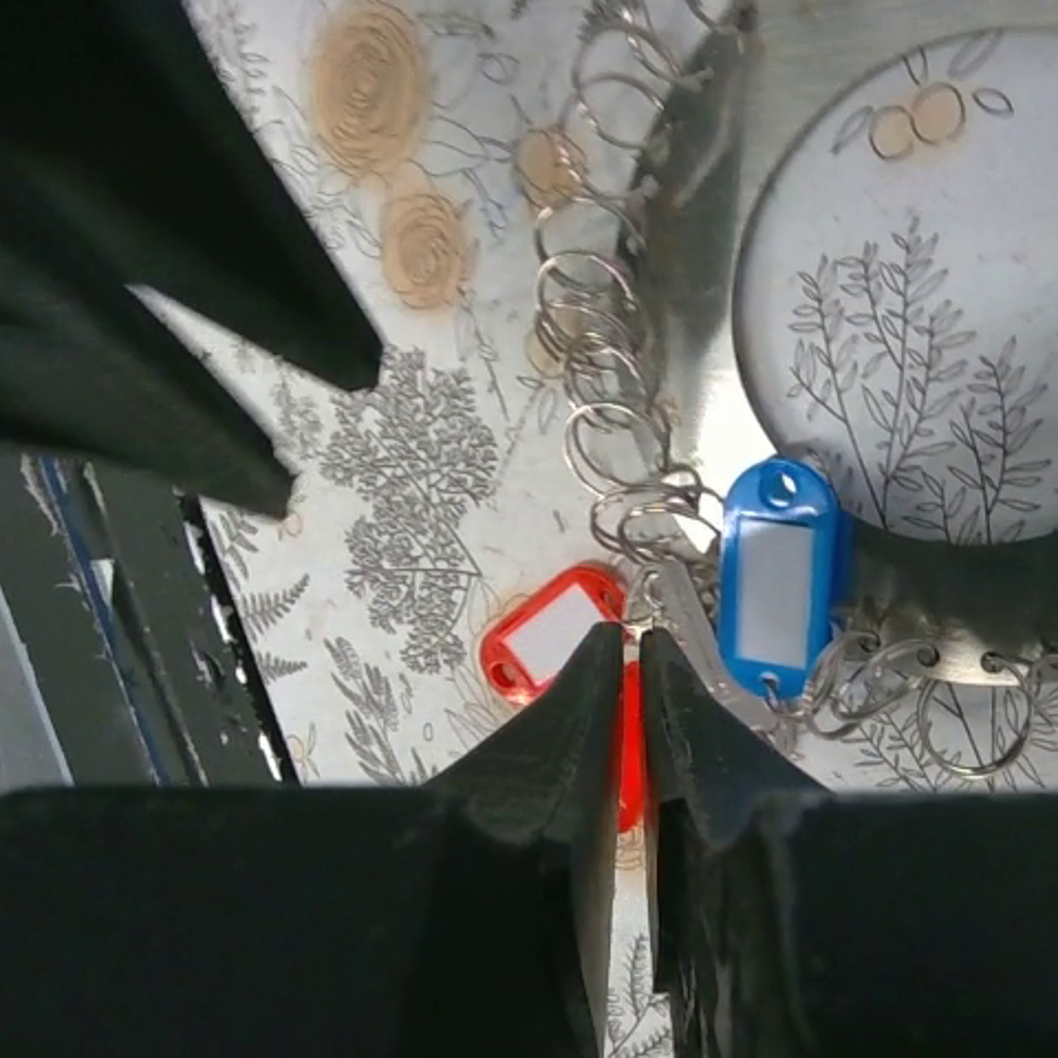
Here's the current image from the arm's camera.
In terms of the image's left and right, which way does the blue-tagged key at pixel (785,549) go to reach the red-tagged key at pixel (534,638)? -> left
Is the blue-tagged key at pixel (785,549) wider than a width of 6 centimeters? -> no
